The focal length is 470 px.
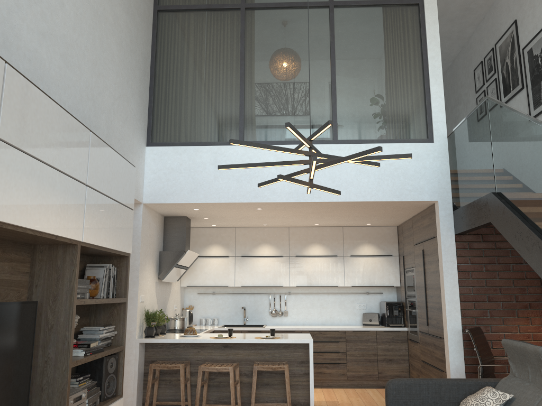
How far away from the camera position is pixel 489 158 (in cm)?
449

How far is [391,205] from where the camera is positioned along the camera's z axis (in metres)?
5.73

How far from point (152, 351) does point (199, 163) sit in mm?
2266

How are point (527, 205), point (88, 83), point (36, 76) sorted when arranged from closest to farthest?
point (36, 76), point (527, 205), point (88, 83)

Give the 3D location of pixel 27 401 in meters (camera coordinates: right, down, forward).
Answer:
(-1.46, 1.19, 2.81)

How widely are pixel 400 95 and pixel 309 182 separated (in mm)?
3397

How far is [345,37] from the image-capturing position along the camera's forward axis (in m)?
5.90

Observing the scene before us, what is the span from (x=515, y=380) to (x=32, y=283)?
11.8ft

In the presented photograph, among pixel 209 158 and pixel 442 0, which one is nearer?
pixel 209 158

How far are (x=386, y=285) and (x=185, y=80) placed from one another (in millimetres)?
4269

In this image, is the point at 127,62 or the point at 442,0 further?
the point at 442,0

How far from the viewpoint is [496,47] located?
6.90 metres

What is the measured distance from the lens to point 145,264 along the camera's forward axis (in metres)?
5.63

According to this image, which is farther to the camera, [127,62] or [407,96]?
[407,96]

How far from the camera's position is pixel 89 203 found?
326 cm

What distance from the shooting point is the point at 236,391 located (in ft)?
16.8

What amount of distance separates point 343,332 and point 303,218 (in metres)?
1.82

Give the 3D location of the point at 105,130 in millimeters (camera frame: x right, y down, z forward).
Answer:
(-1565, -686, 4428)

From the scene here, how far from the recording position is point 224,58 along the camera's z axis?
592 cm

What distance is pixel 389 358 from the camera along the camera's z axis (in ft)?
22.4

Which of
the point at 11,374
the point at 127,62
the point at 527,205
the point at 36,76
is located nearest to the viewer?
the point at 11,374

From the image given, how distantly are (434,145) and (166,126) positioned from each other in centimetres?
323

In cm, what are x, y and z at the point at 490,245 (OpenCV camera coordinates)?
(248, 48, 530)
